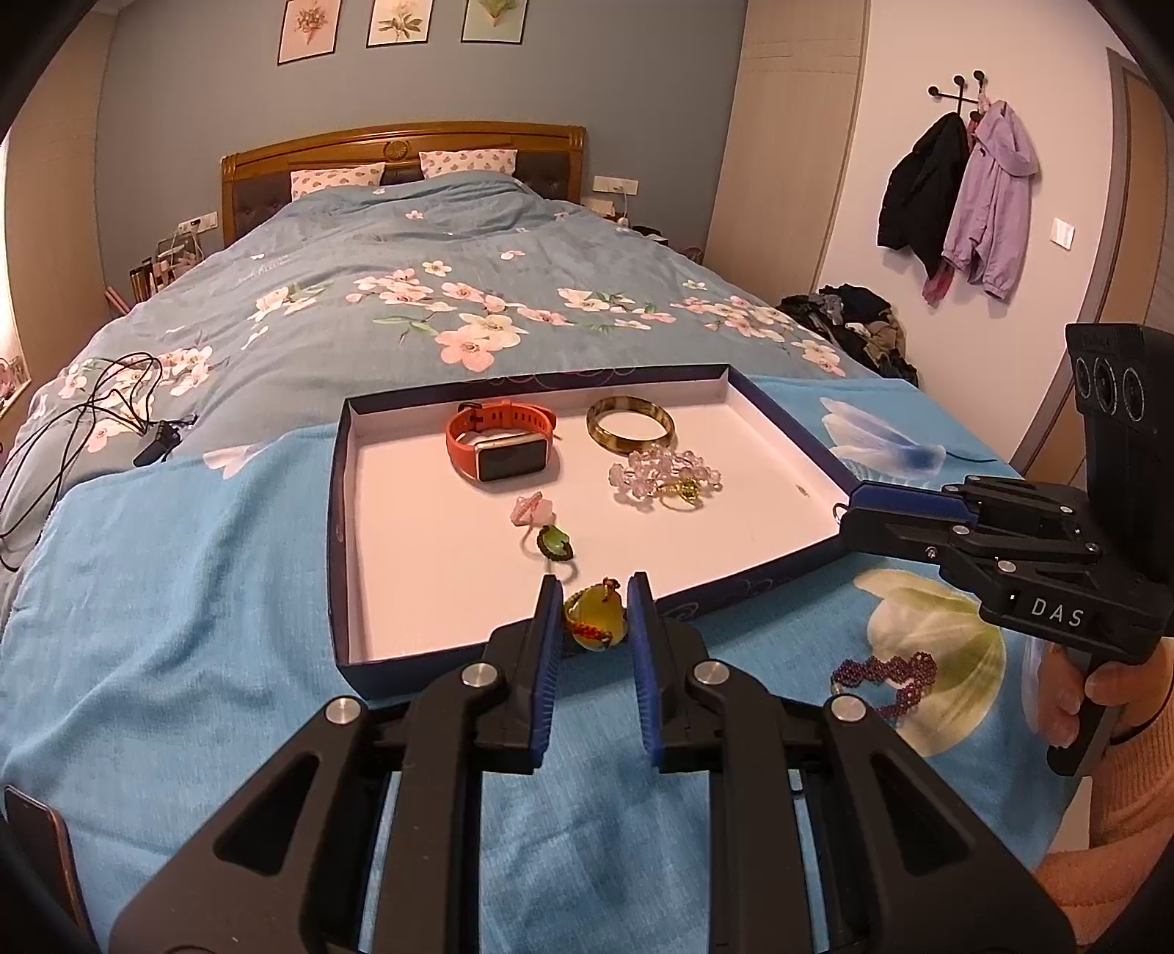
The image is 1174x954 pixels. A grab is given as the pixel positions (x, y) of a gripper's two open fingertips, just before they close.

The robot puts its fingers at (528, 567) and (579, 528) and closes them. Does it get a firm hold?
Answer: Yes

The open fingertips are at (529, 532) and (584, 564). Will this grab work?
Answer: No

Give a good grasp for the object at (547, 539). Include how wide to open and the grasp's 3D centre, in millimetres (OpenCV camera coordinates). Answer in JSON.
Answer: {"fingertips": [[530, 565], [575, 528]], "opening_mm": 35, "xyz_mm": [-19, 36, 223]}

